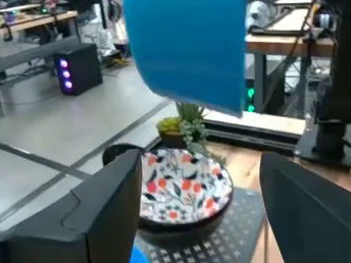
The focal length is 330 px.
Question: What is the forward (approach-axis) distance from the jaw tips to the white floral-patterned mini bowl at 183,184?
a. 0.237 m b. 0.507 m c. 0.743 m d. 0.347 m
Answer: a.

